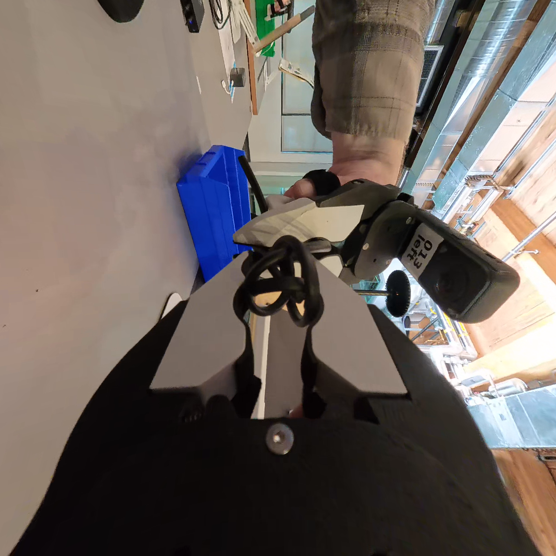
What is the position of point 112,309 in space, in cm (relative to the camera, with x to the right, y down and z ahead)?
(-20.1, 3.8, 28.3)

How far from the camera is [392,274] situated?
2073 mm

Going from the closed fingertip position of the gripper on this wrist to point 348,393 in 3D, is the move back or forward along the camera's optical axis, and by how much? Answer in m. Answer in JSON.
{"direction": "back", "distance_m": 0.089}

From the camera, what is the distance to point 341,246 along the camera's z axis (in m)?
0.20

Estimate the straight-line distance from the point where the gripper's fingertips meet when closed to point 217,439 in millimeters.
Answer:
115

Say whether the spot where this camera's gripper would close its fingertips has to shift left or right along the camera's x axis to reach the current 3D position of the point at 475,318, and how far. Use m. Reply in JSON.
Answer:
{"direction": "right", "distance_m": 0.126}

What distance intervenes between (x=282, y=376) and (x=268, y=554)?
40.0cm

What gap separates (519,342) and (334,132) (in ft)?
8.80

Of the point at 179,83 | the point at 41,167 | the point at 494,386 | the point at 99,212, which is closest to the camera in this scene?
the point at 41,167

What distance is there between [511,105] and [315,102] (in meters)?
2.96

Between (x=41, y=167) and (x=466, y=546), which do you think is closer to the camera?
(x=466, y=546)

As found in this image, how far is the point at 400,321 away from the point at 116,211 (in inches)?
160.21

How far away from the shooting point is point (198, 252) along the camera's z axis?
0.54 m

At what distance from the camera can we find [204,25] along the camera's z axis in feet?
2.31

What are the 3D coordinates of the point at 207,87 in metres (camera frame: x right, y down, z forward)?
(-0.222, -0.604, 0.739)

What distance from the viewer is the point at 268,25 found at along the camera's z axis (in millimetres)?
1452

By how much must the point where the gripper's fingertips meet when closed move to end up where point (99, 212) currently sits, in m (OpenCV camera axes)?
(-0.199, -0.058, 0.107)

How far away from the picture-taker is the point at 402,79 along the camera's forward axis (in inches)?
8.54

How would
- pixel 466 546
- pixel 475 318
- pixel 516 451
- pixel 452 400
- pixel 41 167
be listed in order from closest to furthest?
pixel 466 546 < pixel 452 400 < pixel 475 318 < pixel 41 167 < pixel 516 451

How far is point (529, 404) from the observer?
1.58 meters

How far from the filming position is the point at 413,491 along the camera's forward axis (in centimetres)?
4.3

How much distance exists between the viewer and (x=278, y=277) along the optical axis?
0.10 metres

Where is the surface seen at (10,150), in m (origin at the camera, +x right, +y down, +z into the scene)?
(-0.200, -0.095, 0.174)

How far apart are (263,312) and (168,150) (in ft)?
1.39

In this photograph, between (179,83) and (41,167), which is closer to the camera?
(41,167)

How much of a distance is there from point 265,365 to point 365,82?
0.37m

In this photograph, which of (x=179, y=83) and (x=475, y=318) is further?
(x=179, y=83)
